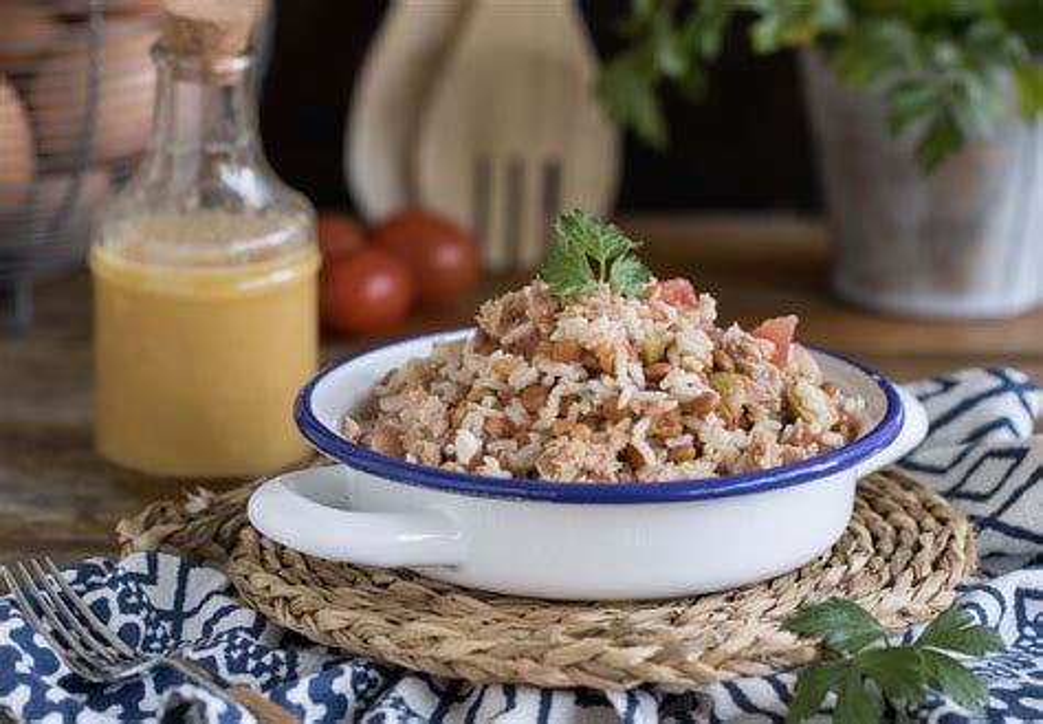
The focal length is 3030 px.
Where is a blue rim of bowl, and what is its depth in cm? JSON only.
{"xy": [595, 491], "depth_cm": 90.5}
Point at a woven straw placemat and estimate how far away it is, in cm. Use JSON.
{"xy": [582, 637], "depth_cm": 92.0}
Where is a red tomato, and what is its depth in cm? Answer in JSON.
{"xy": [432, 254], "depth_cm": 139.7}
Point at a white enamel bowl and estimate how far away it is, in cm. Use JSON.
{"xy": [573, 516], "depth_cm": 91.6}
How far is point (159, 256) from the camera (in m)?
1.137
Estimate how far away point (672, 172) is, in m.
1.610
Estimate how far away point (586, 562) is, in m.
0.924
